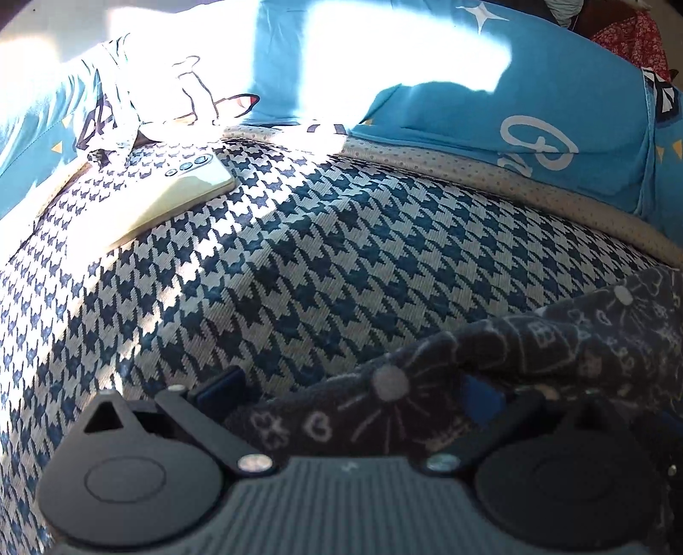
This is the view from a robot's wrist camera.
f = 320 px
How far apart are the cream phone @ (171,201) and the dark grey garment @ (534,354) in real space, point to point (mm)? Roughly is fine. 270 millimeters
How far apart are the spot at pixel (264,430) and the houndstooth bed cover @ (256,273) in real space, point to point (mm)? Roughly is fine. 95 millimeters
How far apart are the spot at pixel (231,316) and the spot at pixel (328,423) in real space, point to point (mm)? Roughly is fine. 82 millimeters
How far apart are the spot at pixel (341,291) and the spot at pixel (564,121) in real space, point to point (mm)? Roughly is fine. 256 millimeters
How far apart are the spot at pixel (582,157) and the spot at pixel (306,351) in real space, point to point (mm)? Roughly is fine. 294 millimeters
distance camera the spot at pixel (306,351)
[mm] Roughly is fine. 160 millimeters
